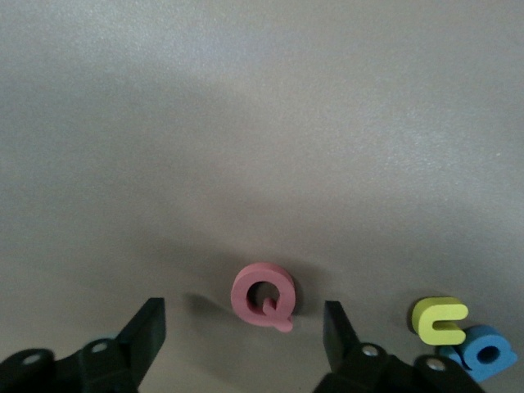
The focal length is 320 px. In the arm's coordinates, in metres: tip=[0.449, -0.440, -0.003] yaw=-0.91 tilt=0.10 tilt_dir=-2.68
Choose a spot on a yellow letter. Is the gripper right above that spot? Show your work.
Yellow letter: at (439, 318)
Where the gripper would land: (244, 319)
Error right in the image ≈ 0.097 m
Error up in the image ≈ 0.003 m
Image right, in the arm's axes = (cos(yaw), sin(yaw)) = (cos(-0.91), sin(-0.91)) = (0.614, -0.790)
Image up, in the arm's axes = (-sin(yaw), cos(yaw)) = (0.790, 0.614)
Move = error right * image right + error up * image up = 0.097 * (0.614, -0.790) + 0.003 * (0.790, 0.614) = (0.062, -0.075) m
Target = tip + move = (0.449, -0.440) + (0.062, -0.075) = (0.511, -0.515) m
Length of the move = sqrt(0.062^2 + (-0.075)^2) = 0.097 m
Lined up (within 0.02 m)? 0.097 >= 0.02, so no
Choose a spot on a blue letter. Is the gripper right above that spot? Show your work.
Blue letter: at (485, 352)
Where the gripper would land: (244, 319)
Error right in the image ≈ 0.126 m
Error up in the image ≈ -0.020 m
Image right, in the arm's axes = (cos(yaw), sin(yaw)) = (cos(-0.91), sin(-0.91)) = (0.614, -0.790)
Image up, in the arm's axes = (-sin(yaw), cos(yaw)) = (0.790, 0.614)
Move = error right * image right + error up * image up = 0.126 * (0.614, -0.790) + (-0.020) * (0.790, 0.614) = (0.062, -0.112) m
Target = tip + move = (0.449, -0.440) + (0.062, -0.112) = (0.511, -0.552) m
Length of the move = sqrt(0.062^2 + (-0.112)^2) = 0.128 m
Lined up (within 0.02 m)? 0.128 >= 0.02, so no
